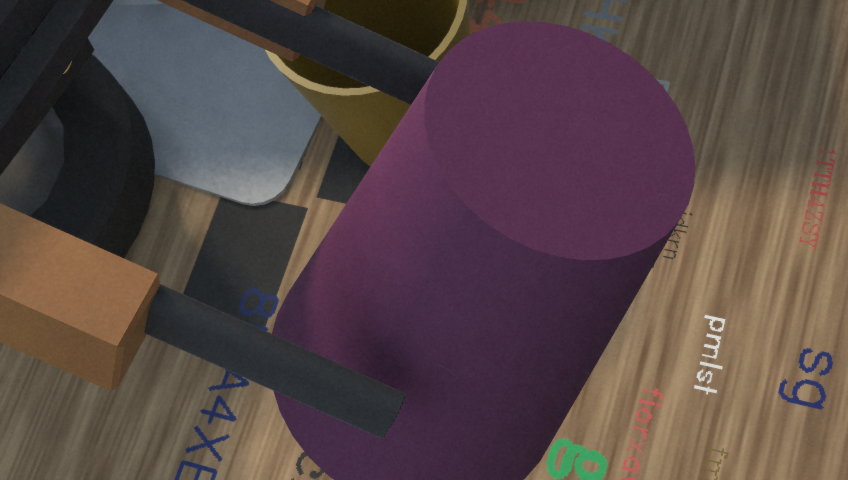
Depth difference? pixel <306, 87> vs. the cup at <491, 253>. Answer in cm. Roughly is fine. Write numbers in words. Twenty-eight centimetres.
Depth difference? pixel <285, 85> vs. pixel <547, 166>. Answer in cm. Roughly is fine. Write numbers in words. Thirty-eight centimetres.
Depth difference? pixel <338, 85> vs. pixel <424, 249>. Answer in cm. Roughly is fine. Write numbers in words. Thirty-five centimetres.
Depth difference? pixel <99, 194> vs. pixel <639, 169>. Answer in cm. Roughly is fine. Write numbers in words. Thirty-three centimetres.
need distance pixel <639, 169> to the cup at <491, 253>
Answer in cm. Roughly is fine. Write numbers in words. Three centimetres.
